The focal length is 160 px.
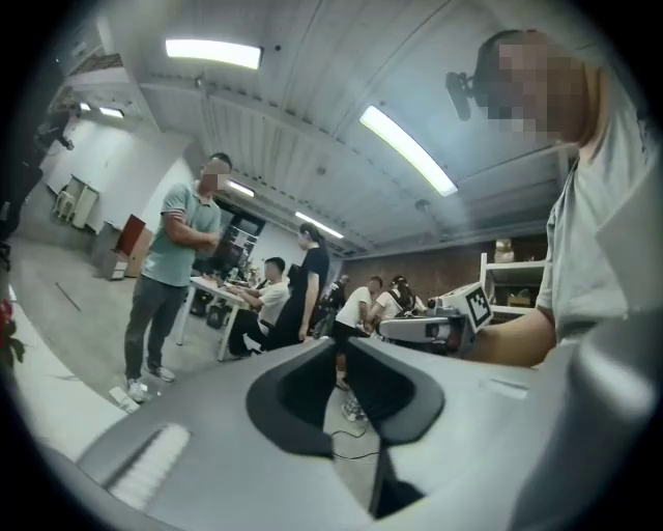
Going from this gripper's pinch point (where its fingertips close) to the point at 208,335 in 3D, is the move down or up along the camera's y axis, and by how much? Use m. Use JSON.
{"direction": "down", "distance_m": 0.873}

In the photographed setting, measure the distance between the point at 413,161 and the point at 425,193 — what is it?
0.922 metres

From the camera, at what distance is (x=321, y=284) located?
3.682 feet

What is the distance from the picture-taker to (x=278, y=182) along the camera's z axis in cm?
283.7

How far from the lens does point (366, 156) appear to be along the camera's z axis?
1.744 meters

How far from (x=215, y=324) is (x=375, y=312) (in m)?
2.228

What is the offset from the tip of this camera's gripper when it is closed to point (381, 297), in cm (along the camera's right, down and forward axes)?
(45.4, 26.8, 137.6)

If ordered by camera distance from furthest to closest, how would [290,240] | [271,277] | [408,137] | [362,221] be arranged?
1. [290,240]
2. [362,221]
3. [271,277]
4. [408,137]

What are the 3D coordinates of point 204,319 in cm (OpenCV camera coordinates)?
(-198.6, 85.0, 192.0)

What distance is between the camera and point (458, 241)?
6.945ft

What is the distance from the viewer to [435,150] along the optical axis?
1297 mm

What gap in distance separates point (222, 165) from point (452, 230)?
3.248 m

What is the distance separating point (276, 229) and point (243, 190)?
6.237ft

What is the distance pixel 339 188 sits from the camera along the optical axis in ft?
8.284

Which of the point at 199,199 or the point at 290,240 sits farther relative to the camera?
the point at 290,240

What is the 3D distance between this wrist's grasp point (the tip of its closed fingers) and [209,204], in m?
1.165

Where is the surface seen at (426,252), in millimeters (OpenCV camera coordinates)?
(1772, -230, 2779)

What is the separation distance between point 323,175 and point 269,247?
2.861 m

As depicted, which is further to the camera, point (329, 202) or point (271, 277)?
point (329, 202)

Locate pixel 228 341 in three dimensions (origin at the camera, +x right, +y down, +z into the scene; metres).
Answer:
(-1.164, 0.850, 1.426)

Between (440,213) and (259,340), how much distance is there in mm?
3008

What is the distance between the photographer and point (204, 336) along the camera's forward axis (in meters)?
1.531

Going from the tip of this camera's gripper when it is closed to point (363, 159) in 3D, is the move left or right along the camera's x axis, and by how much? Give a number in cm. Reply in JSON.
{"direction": "right", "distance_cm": 35.8}

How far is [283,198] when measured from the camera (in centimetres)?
324.6

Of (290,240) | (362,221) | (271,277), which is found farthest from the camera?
(290,240)

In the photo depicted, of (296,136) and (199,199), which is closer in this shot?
(199,199)

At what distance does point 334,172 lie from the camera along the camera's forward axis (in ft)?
7.235
